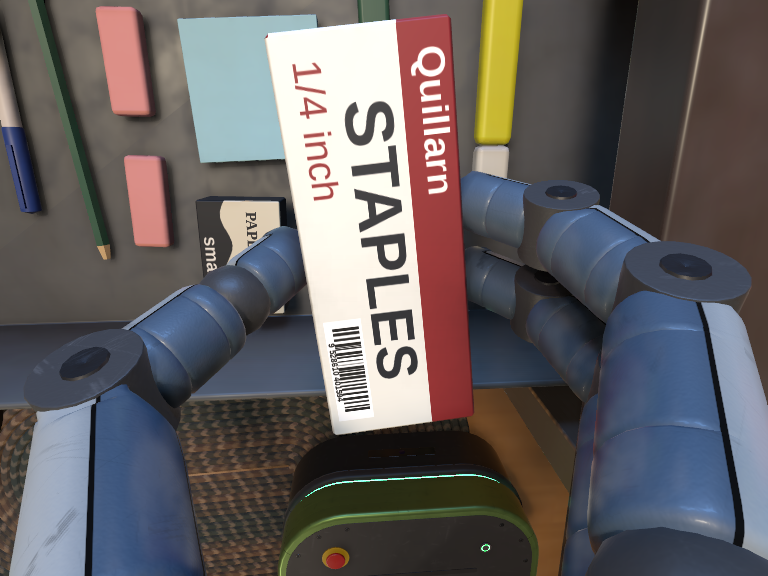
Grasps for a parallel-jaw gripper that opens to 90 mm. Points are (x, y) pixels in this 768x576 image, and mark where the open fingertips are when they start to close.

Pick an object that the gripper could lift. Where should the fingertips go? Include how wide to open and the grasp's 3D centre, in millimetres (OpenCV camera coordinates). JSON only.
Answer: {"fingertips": [[92, 63], [170, 64]], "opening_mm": 43, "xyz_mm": [-144, -128, 248]}

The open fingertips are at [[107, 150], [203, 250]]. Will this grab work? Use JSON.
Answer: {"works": false, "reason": "slips"}

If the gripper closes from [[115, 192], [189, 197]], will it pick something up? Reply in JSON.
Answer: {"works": true}

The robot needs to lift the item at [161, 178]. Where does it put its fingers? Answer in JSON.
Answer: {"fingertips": [[117, 200], [189, 201]]}

